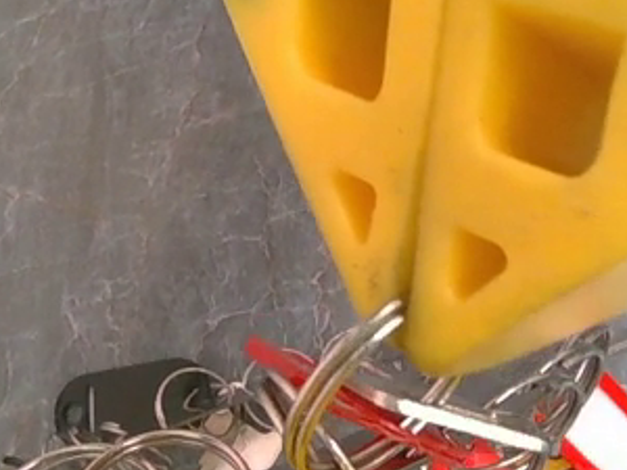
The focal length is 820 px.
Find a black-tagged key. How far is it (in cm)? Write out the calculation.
Position in the image: (122, 385)
Opposite edges: (54, 412), (213, 386)
Size in the image = √((213 − 54)² + (412 − 386)²) = 161 px
True size ≈ 4.8 cm
Depth = focal length × true size ÷ size in the image = 820 × 4.8 ÷ 161 = 24.4 cm
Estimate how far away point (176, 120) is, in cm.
27.5
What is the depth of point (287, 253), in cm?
25.0
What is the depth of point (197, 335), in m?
0.245
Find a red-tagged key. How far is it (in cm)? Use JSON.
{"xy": [619, 448], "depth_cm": 20.1}
